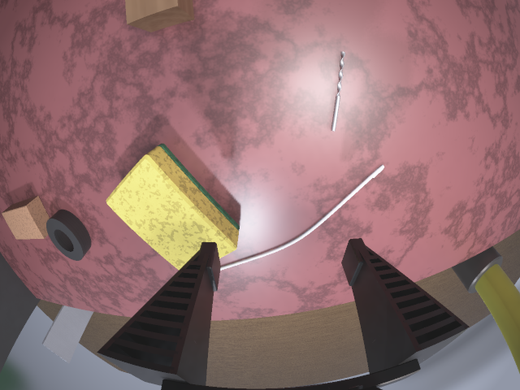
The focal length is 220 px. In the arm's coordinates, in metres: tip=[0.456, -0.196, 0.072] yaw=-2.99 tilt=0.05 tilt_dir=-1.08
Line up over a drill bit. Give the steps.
Drill bit: at (338, 93)
Spot straight below the gripper: (277, 201)
Error right in the image ≈ 0.038 m
Error up in the image ≈ 0.083 m
Image right, in the arm's axes = (cos(yaw), sin(yaw)) = (cos(-2.99), sin(-2.99)) = (-0.989, -0.151)
Image up, in the arm's axes = (-sin(yaw), cos(yaw)) = (0.151, -0.989)
Move = error right × image right + error up × image up = 0.038 × (-0.989, -0.151) + 0.083 × (0.151, -0.989) = (-0.025, -0.088) m
Target = tip + move = (0.456, -0.196) + (-0.025, -0.088) = (0.431, -0.284) m
Length of the move = √((-0.025)² + (-0.088)²) = 0.091 m
Lined up before the move (within 0.02 m)? 0.091 ≥ 0.02, so no
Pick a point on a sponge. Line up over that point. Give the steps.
Sponge: at (171, 209)
Spot straight below the gripper: (277, 201)
Error right in the image ≈ -0.072 m
Error up in the image ≈ 0.011 m (measured in the arm's xy plane; from this camera angle, the point appears below the landing spot)
Image right, in the arm's axes = (cos(yaw), sin(yaw)) = (cos(-2.99), sin(-2.99)) = (-0.989, -0.151)
Image up, in the arm's axes = (-sin(yaw), cos(yaw)) = (0.151, -0.989)
Move = error right × image right + error up × image up = -0.072 × (-0.989, -0.151) + 0.011 × (0.151, -0.989) = (0.073, 0.000) m
Target = tip + move = (0.456, -0.196) + (0.073, 0.000) = (0.529, -0.196) m
Length of the move = √(0.073² + 0.000²) = 0.073 m
Lined up before the move (within 0.02 m)? 0.073 ≥ 0.02, so no
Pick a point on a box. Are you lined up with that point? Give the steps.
Box: at (27, 218)
Spot straight below the gripper: (277, 201)
Error right in the image ≈ -0.290 m
Error up in the image ≈ -0.013 m
Image right, in the arm's axes = (cos(yaw), sin(yaw)) = (cos(-2.99), sin(-2.99)) = (-0.989, -0.151)
Image up, in the arm's axes = (-sin(yaw), cos(yaw)) = (0.151, -0.989)
Move = error right × image right + error up × image up = -0.290 × (-0.989, -0.151) + (-0.013) × (0.151, -0.989) = (0.285, 0.057) m
Target = tip + move = (0.456, -0.196) + (0.285, 0.057) = (0.741, -0.139) m
Length of the move = √(0.285² + 0.057²) = 0.291 m
Lined up (within 0.02 m)? 0.291 ≥ 0.02, so no
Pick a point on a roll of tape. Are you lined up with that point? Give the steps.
Roll of tape: at (72, 231)
Spot straight below the gripper: (277, 201)
Error right in the image ≈ -0.209 m
Error up in the image ≈ -0.028 m
Image right, in the arm's axes = (cos(yaw), sin(yaw)) = (cos(-2.99), sin(-2.99)) = (-0.989, -0.151)
Image up, in the arm's axes = (-sin(yaw), cos(yaw)) = (0.151, -0.989)
Move = error right × image right + error up × image up = -0.209 × (-0.989, -0.151) + (-0.028) × (0.151, -0.989) = (0.202, 0.059) m
Target = tip + move = (0.456, -0.196) + (0.202, 0.059) = (0.658, -0.137) m
Length of the move = √(0.202² + 0.059²) = 0.210 m
Lined up (within 0.02 m)? 0.210 ≥ 0.02, so no
